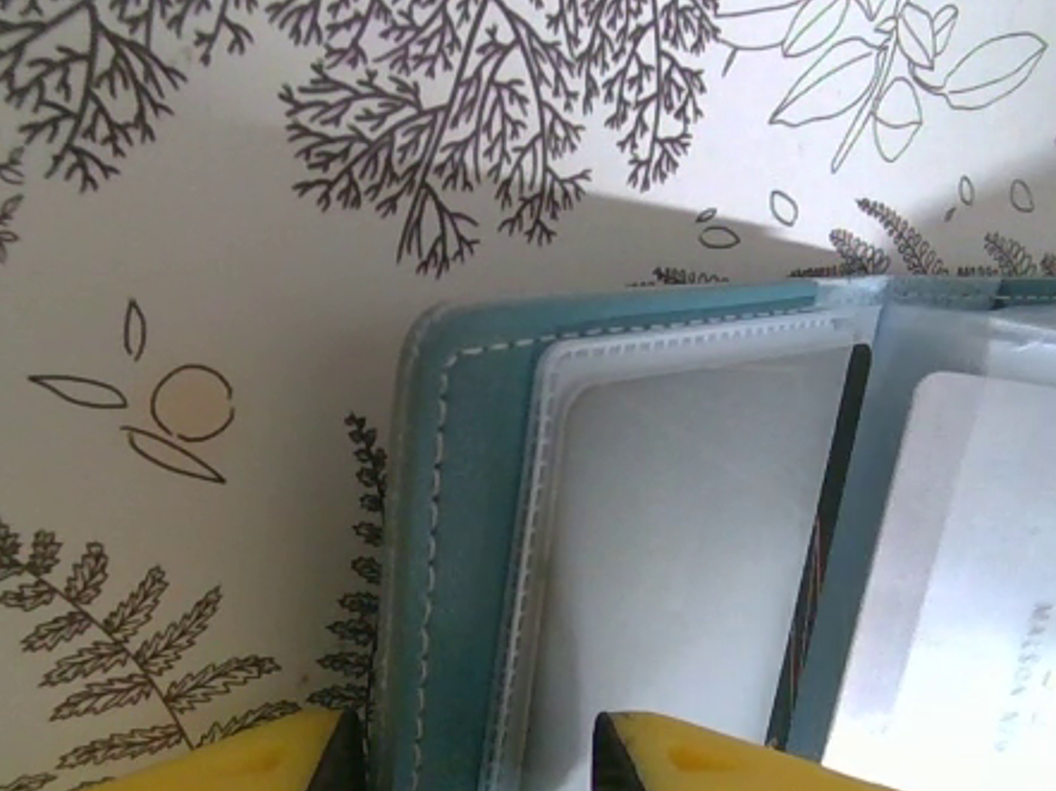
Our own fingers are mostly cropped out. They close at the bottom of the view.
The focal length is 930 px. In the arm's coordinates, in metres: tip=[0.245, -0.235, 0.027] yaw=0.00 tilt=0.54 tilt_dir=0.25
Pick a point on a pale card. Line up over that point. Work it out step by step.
Pale card: pixel (1028, 627)
Spot straight below the gripper: (480, 753)
Gap right in the picture ≈ 0.073 m
Gap up in the picture ≈ -0.002 m
Picture right, in the arm's axes = (cos(yaw), sin(yaw)) = (cos(0.00), sin(0.00)) = (1.000, 0.000)
Picture up, in the arm's axes = (-sin(yaw), cos(yaw)) = (0.000, 1.000)
Move = gap right * picture right + gap up * picture up = 0.073 * (1.000, 0.000) + (-0.002) * (0.000, 1.000) = (0.073, -0.002) m
New position = tip + move = (0.245, -0.235) + (0.073, -0.002) = (0.318, -0.237) m
Distance to move = sqrt(0.073^2 + (-0.002)^2) = 0.073 m
Lined up to begin with (within 0.02 m)? 0.073 >= 0.02, so no
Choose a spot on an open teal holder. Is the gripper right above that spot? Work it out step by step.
Open teal holder: pixel (419, 627)
Spot straight below the gripper: (480, 753)
Gap right in the picture ≈ -0.009 m
Gap up in the picture ≈ 0.020 m
Picture right, in the arm's axes = (cos(yaw), sin(yaw)) = (cos(0.00), sin(0.00)) = (1.000, 0.000)
Picture up, in the arm's axes = (-sin(yaw), cos(yaw)) = (0.000, 1.000)
Move = gap right * picture right + gap up * picture up = -0.009 * (1.000, 0.000) + 0.020 * (0.000, 1.000) = (-0.009, 0.020) m
New position = tip + move = (0.245, -0.235) + (-0.009, 0.020) = (0.236, -0.215) m
Distance to move = sqrt((-0.009)^2 + 0.020^2) = 0.022 m
Lined up (within 0.02 m)? 0.022 >= 0.02, so no
